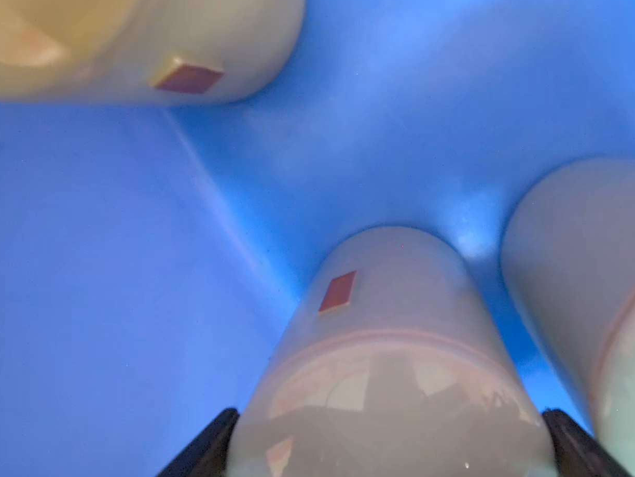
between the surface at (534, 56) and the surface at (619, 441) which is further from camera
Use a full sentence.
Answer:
Comparing the surface at (619, 441) and the surface at (534, 56), the more distant object is the surface at (534, 56).
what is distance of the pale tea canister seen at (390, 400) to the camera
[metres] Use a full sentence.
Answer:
From the viewpoint of this photo, the pale tea canister seen at (390, 400) is 0.072 meters away.
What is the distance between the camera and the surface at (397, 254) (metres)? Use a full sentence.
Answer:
Looking through the camera, the surface at (397, 254) is about 0.120 meters away.
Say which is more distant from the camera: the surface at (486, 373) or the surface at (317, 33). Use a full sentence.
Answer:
Of the surface at (486, 373) and the surface at (317, 33), the one farther from the camera is the surface at (317, 33).
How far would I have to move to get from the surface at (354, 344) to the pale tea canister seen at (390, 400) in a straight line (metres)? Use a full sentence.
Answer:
From the surface at (354, 344) to the pale tea canister seen at (390, 400) it is 0.014 meters.
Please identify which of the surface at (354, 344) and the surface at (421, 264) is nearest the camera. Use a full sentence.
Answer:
Comparing the surface at (354, 344) with the surface at (421, 264), the nearer to the camera is the surface at (354, 344).
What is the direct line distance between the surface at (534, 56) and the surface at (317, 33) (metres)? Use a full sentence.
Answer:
The direct distance between the surface at (534, 56) and the surface at (317, 33) works out to 0.084 meters.
